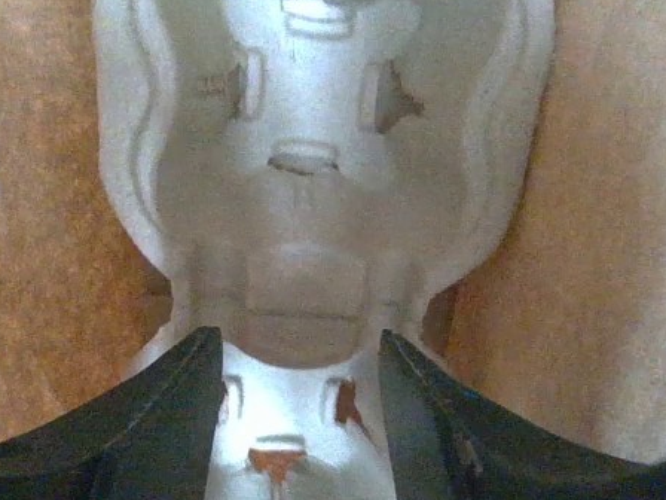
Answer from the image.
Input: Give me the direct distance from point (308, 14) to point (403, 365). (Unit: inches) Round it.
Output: Just about 3 inches.
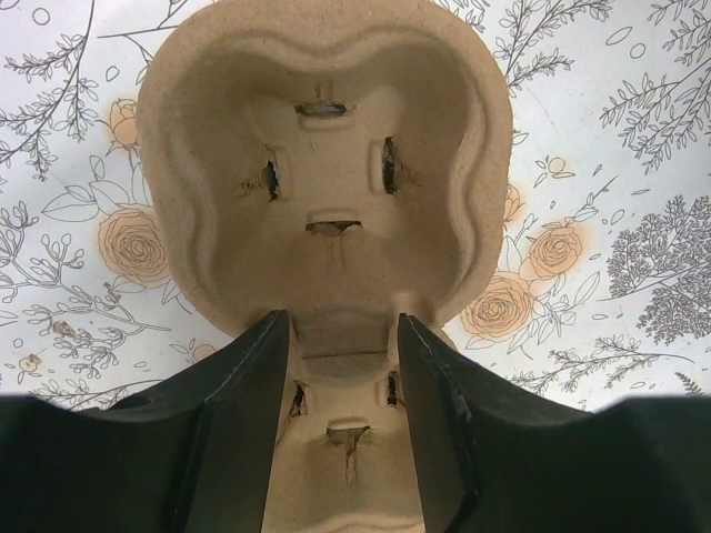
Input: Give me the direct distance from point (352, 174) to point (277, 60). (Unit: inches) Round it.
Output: Just about 2 inches.
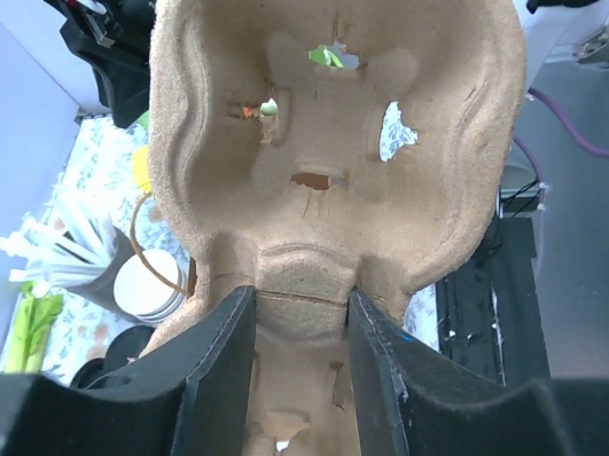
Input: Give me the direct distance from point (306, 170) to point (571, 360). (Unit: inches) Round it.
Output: Just about 21 inches.
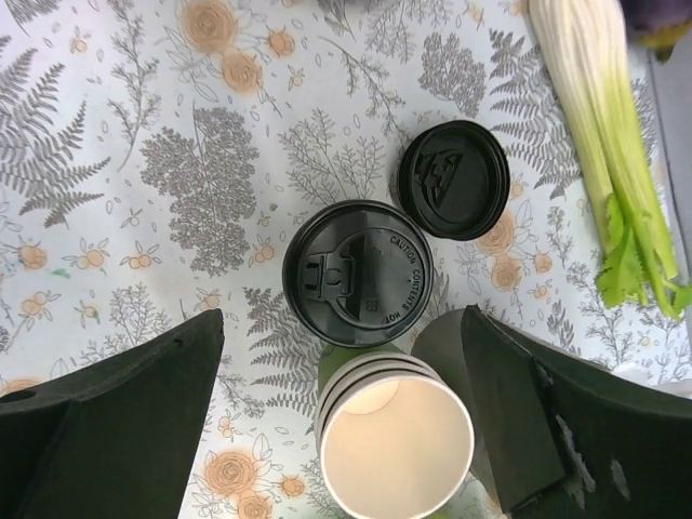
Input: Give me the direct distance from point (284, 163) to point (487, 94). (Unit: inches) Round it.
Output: Just about 7 inches.
